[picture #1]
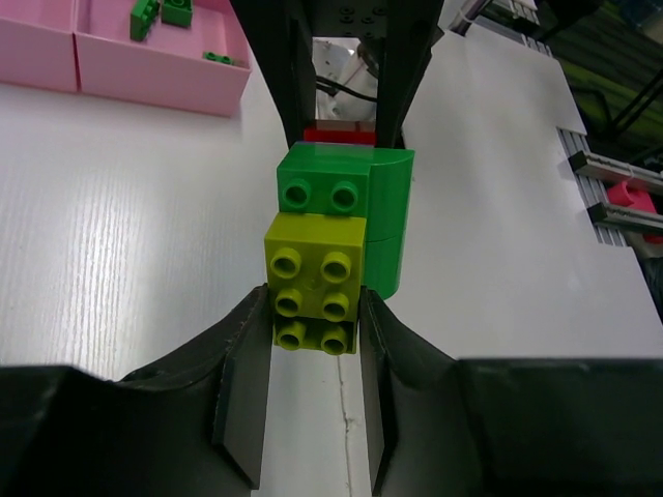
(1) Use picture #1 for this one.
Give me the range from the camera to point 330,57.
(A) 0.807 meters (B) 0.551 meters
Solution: (B) 0.551 meters
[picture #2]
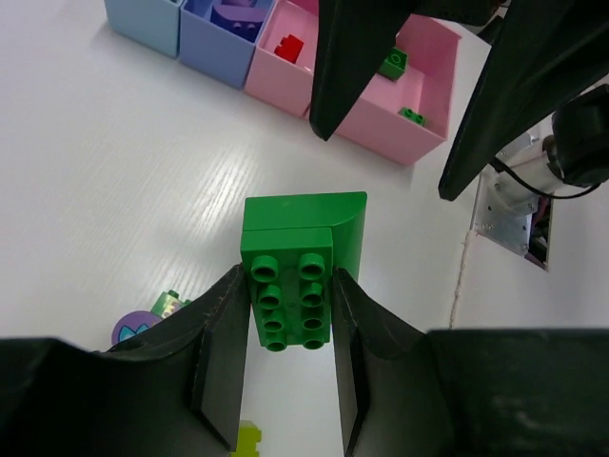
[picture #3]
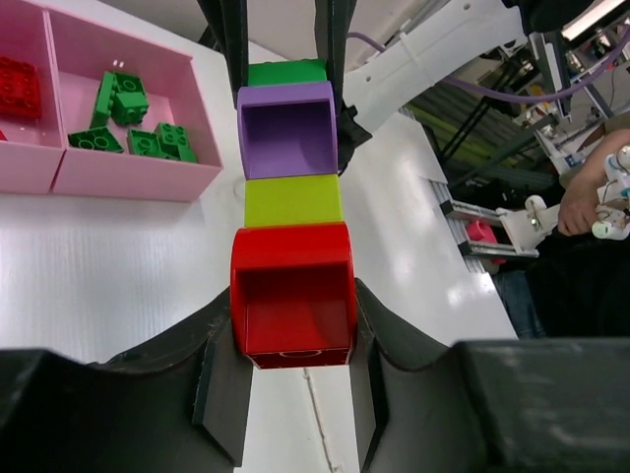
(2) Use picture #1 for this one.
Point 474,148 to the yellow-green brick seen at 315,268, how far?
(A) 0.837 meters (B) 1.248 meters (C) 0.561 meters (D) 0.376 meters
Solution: (C) 0.561 meters
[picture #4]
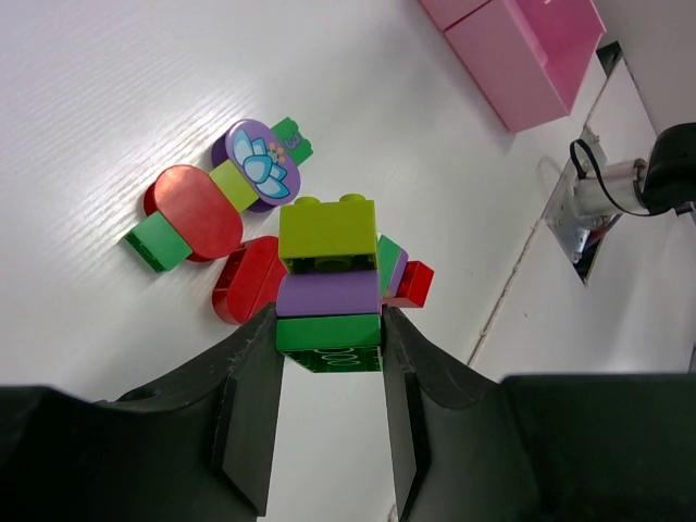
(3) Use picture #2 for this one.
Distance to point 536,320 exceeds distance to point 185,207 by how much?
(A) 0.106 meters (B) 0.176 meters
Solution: (A) 0.106 meters
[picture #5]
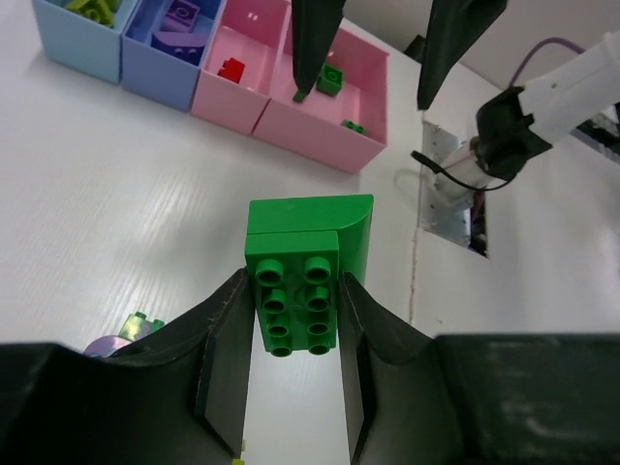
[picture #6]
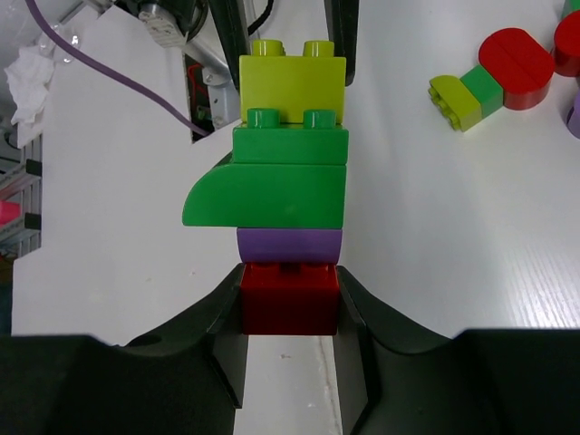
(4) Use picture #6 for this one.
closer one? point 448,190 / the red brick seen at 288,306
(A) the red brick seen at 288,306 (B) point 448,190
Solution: (A) the red brick seen at 288,306
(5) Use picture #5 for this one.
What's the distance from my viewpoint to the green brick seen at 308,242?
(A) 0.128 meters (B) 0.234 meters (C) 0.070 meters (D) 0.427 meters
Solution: (A) 0.128 meters
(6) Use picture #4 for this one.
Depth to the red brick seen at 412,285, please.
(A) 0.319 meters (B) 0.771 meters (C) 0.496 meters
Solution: (A) 0.319 meters
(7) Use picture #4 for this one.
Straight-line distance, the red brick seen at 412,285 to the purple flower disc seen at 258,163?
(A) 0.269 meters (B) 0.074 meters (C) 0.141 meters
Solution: (C) 0.141 meters
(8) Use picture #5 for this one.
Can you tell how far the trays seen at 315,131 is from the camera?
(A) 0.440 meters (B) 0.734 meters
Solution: (A) 0.440 meters
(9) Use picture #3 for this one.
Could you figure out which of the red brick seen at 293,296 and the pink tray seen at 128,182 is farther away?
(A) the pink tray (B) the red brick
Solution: (A) the pink tray
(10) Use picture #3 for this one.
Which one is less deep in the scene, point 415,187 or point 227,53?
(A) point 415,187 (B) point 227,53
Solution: (B) point 227,53
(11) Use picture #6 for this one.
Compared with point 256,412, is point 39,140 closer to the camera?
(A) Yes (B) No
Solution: (B) No
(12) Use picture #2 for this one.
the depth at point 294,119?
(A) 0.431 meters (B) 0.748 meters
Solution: (A) 0.431 meters
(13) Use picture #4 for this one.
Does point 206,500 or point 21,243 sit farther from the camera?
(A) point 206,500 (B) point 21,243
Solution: (B) point 21,243
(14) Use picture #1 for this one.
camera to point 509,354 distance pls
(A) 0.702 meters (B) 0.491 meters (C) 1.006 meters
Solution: (B) 0.491 meters
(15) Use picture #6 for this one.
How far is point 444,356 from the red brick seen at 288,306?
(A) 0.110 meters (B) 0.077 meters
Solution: (B) 0.077 meters
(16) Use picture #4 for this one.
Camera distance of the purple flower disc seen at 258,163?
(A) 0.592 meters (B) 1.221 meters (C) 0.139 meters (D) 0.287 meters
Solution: (D) 0.287 meters
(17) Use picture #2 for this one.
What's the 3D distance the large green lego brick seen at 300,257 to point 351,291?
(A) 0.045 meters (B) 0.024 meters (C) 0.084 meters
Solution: (B) 0.024 meters
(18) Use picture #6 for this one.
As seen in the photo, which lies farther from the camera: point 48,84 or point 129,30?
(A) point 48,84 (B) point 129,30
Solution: (A) point 48,84
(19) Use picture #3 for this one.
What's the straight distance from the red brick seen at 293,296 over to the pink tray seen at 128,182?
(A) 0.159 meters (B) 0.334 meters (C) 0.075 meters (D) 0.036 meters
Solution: (B) 0.334 meters
